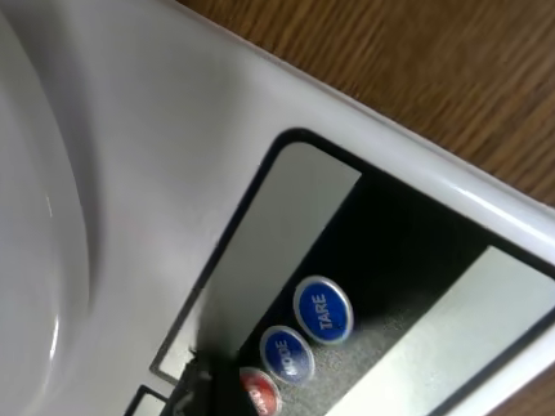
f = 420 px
> Report the depth value at the small white rectangular digital scale.
0.067 metres.
> open gripper how much for the blue MODE button?
0.014 metres.
